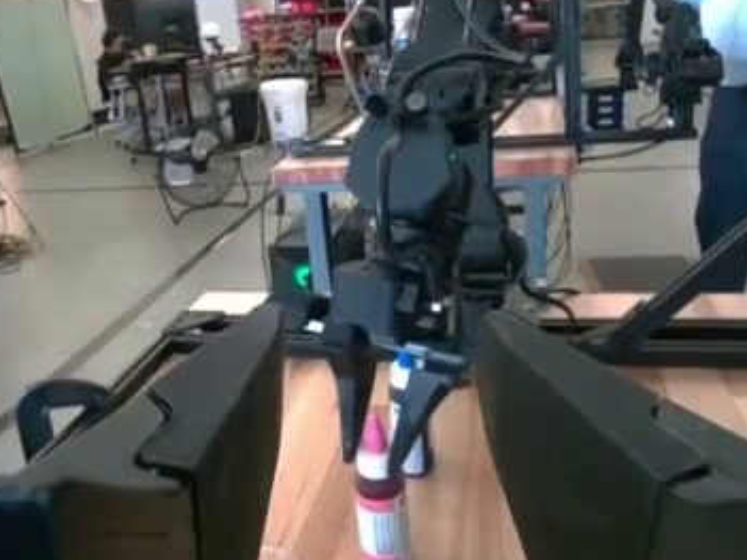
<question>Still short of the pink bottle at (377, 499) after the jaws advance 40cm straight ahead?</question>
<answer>no</answer>
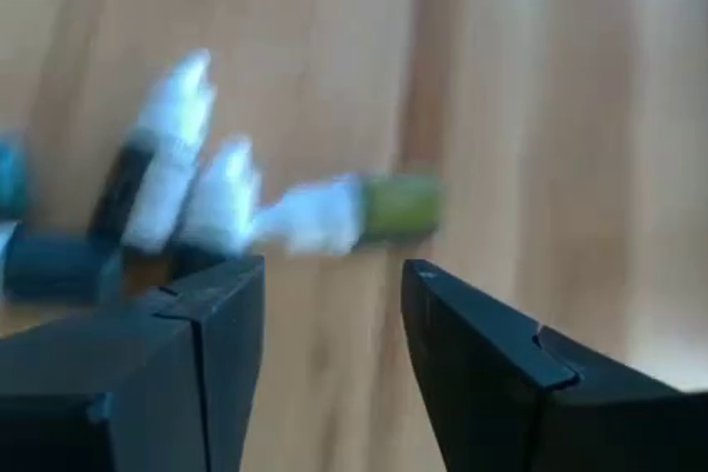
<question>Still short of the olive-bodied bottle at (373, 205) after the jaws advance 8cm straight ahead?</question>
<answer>no</answer>
